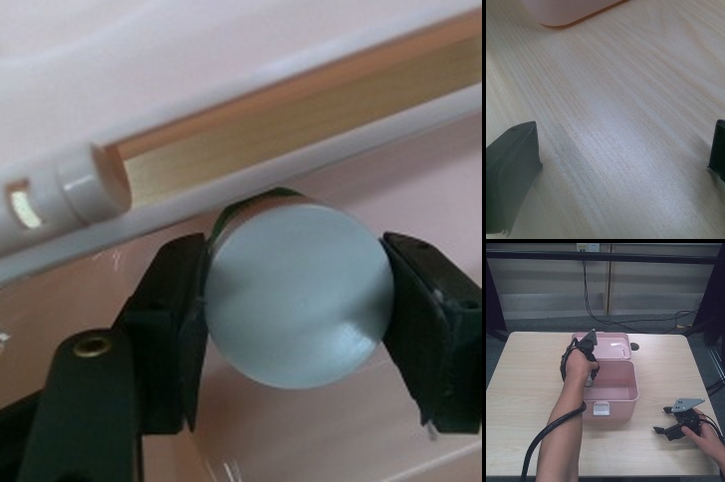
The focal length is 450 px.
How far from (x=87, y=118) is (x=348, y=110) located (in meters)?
0.133

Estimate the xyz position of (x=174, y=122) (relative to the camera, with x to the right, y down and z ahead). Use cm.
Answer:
(-0.9, -1.5, 5.8)

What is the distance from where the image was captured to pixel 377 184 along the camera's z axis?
0.182 meters

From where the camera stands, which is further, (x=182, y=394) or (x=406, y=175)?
(x=406, y=175)

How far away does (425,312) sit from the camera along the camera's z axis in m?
0.076

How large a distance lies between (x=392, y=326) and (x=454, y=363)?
20mm

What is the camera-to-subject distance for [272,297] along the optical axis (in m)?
0.084

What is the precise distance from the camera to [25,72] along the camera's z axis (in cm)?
7.1

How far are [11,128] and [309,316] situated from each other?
0.060 metres

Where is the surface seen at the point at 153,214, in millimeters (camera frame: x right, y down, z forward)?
(-11, -3, 55)

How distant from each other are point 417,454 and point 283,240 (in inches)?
6.55

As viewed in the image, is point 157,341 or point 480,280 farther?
point 480,280

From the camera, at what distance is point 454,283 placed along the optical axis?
0.078 metres

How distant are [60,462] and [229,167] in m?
0.144

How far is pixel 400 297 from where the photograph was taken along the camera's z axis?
0.282 ft

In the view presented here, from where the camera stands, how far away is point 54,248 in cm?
5.4

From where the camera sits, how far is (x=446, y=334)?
0.070 m

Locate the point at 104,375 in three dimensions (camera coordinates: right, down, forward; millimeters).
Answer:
(-19, 18, 61)

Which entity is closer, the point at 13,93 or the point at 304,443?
the point at 13,93

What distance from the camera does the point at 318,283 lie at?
85mm

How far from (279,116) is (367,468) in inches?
6.28
